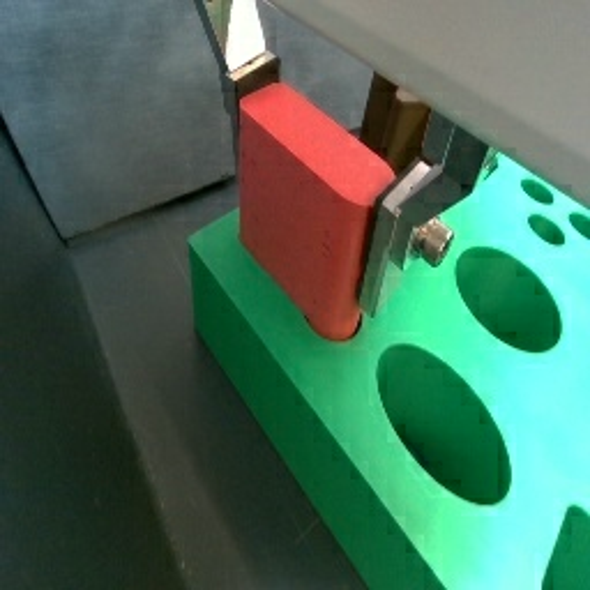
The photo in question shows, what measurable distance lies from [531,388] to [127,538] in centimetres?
15.8

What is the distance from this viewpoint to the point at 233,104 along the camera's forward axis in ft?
0.442

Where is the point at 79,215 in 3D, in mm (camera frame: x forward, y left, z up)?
(214, 125, 37)

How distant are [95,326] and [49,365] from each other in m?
0.074

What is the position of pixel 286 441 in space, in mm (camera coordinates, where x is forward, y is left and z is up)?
(156, 0, -46)

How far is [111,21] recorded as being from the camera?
21.7 centimetres

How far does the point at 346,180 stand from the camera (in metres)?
0.114

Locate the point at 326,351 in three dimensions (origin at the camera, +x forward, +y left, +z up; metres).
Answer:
(0.143, -0.015, -0.016)

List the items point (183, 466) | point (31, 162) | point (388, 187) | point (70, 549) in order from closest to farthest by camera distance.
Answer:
point (70, 549), point (388, 187), point (183, 466), point (31, 162)

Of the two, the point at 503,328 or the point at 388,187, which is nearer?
the point at 388,187

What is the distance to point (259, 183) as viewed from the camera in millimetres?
139

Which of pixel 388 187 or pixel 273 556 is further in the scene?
pixel 273 556

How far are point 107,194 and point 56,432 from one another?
0.483 feet

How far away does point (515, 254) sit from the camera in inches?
7.55

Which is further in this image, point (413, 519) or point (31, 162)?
point (31, 162)

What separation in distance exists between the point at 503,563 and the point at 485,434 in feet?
0.128

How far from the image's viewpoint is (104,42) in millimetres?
216

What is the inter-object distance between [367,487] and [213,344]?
0.097m

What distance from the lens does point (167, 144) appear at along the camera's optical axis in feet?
0.784

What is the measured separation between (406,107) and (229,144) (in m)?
0.133

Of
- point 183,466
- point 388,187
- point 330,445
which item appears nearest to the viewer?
point 388,187

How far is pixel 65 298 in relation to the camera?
170mm

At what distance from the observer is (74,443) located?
0.366ft
